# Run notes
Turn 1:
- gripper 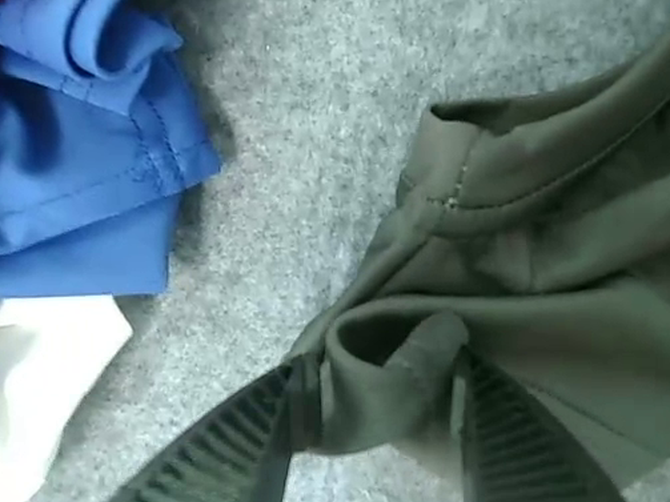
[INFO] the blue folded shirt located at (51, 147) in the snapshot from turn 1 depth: 15 centimeters
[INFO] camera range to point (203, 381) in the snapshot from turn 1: 19 centimeters
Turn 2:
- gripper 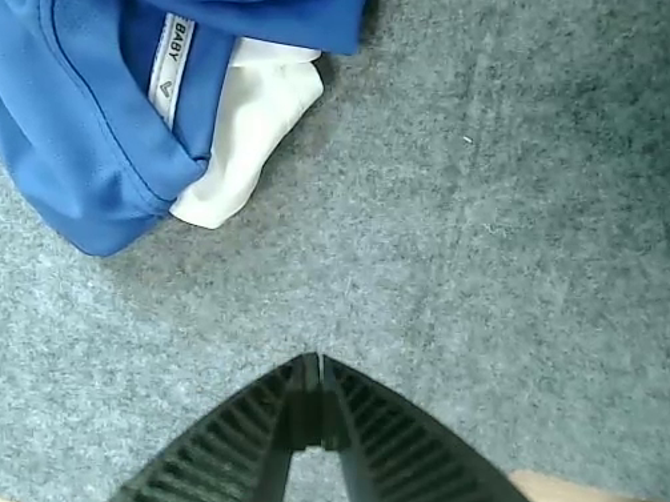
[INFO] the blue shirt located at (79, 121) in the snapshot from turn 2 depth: 22 centimeters
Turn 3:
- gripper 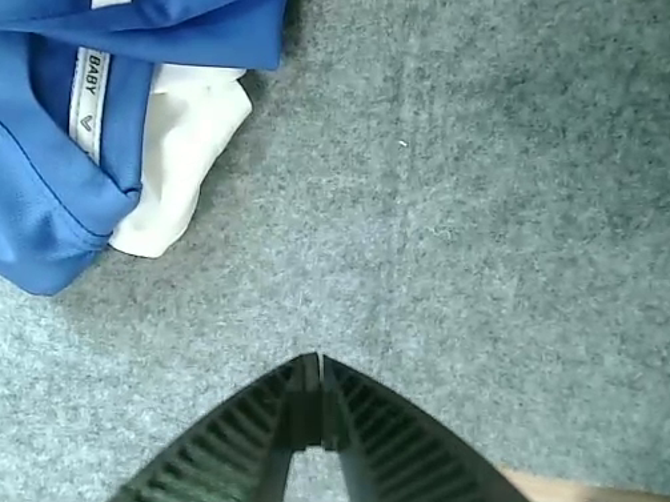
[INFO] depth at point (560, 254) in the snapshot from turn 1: 15 centimeters
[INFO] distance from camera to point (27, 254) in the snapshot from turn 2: 29 centimeters
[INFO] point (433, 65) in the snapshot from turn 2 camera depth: 24 centimeters
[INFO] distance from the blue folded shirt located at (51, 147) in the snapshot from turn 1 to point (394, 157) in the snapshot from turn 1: 9 centimeters
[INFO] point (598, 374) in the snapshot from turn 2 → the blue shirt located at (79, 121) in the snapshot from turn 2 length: 22 centimeters
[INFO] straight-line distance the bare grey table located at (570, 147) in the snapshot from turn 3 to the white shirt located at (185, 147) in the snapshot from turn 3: 14 centimeters
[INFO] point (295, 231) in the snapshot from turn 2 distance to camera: 26 centimeters
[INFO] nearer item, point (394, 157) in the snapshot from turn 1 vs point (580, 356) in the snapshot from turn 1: point (580, 356) in the snapshot from turn 1
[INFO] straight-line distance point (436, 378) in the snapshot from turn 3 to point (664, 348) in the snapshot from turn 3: 9 centimeters
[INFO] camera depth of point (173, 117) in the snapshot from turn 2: 22 centimeters
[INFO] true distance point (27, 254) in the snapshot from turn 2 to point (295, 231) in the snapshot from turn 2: 13 centimeters
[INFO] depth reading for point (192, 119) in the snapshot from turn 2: 22 centimeters
